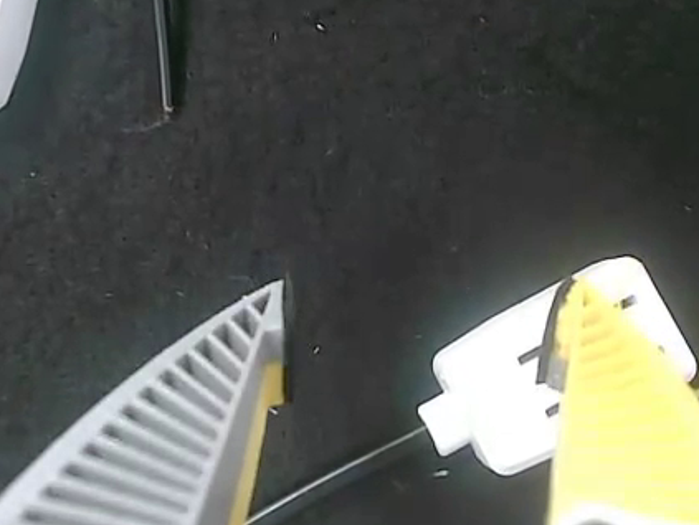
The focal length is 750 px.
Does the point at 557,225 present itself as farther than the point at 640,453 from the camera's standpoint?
Yes

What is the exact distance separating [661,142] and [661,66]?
0.065ft

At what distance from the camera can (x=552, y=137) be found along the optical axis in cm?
18.0

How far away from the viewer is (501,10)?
184 mm

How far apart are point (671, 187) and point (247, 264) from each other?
10.3cm

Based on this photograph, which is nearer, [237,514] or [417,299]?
[237,514]

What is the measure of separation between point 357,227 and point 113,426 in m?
0.091

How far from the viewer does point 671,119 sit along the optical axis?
0.182m

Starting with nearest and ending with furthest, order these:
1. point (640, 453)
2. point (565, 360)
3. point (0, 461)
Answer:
1. point (640, 453)
2. point (565, 360)
3. point (0, 461)

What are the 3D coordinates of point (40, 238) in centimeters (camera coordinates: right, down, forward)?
(-6.9, -0.6, 17.1)

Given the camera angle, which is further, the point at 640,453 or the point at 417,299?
the point at 417,299

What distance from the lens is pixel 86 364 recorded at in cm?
16.8

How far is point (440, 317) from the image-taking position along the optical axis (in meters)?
0.173

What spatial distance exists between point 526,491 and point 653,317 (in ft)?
0.154

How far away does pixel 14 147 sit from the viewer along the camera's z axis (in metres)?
0.173

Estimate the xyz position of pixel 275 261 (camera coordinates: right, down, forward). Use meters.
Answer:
(-0.017, 0.000, 0.173)

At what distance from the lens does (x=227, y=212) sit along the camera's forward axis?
6.83 inches

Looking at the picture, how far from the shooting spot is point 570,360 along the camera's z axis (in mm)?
104

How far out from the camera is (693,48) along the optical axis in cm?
18.5

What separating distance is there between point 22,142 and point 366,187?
0.079 m

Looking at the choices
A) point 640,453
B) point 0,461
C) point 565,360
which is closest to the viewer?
point 640,453

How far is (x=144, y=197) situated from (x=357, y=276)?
5.2 cm

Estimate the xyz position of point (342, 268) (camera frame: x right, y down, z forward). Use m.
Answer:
(-0.002, 0.001, 0.173)
